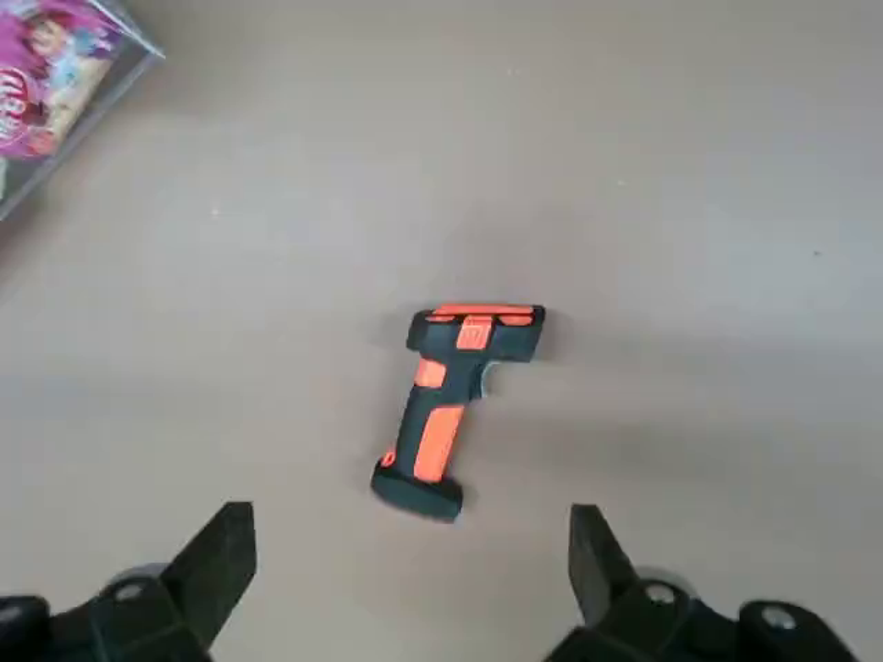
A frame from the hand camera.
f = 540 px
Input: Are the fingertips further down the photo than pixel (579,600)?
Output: No.
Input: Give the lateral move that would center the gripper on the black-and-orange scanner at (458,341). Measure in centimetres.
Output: Just about 1.5 cm to the right.
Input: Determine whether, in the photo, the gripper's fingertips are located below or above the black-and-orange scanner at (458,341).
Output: In the photo, the gripper's fingertips are below the black-and-orange scanner at (458,341).
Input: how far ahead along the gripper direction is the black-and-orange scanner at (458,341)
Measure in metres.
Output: Roughly 0.257 m.
